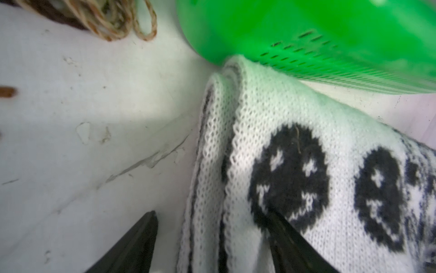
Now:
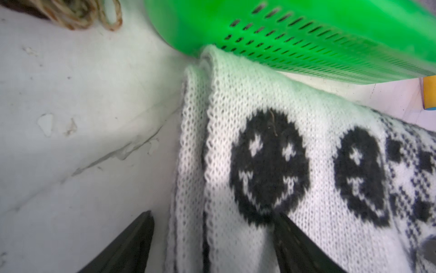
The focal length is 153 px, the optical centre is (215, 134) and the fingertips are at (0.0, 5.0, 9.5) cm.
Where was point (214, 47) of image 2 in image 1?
[243, 58]
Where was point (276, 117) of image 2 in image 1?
[300, 132]
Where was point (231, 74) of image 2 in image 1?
[259, 87]
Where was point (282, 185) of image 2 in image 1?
[300, 200]
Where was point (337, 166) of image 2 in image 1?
[358, 187]
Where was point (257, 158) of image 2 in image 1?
[276, 173]
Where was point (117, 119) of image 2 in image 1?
[147, 128]
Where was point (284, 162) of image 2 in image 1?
[304, 177]
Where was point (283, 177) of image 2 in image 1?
[301, 193]
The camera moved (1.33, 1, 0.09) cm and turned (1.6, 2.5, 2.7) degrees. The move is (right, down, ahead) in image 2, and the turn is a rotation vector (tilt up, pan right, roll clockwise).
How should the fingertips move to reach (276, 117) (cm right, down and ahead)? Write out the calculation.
In image 1: (300, 132)
Lens distortion: small
Without the rotation = (300, 132) rotated by (-1.6, -2.5, -2.7) degrees = (291, 133)
Disparity in y = 133 - 117 = 16 px
Pixels from centre = 133 - 134 = -1 px
Depth = (focal length * move down - pixels from centre * move ahead) / disparity = (153 * 1 - (-1) * 0.09) / 16 = (153 - (-0.09)) / 16 = 153.09 / 16 = 9.6 cm
Right of the camera = (x - centre x) * depth / focal length = (276 - 215) * 9.6 / 153 = 3.8 cm
Down from the camera = (y - centre y) * depth / focal length = (117 - 134) * 9.6 / 153 = -1.1 cm
From the fingertips = (right, down, depth) - fingertips = (3.8, -1.1, 9.6) - (0.0, 5.0, 9.5) = (3.8, -6.1, 0.1) cm
Would closing now pinch that exact spot? no
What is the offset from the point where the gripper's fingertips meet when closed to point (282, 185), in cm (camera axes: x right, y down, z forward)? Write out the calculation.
In image 1: (300, 200)
Lens distortion: small
Without the rotation = (300, 200) rotated by (-1.6, -2.5, -2.7) degrees = (295, 200)
Disparity in y = 200 - 185 = 15 px
Pixels from centre = 200 - 134 = 66 px
Depth = (focal length * move down - pixels from centre * move ahead) / disparity = (153 * 1 - 66 * 0.09) / 15 = (153 - 5.94) / 15 = 147.06 / 15 = 9.8 cm
Right of the camera ≈ 4.3 cm
Down from the camera ≈ 3.0 cm
From the fingertips = (right, down, depth) - fingertips = (4.3, 3.0, 9.8) - (0.0, 5.0, 9.5) = (4.3, -2.0, 0.3) cm
Would closing now pinch that exact spot? maybe
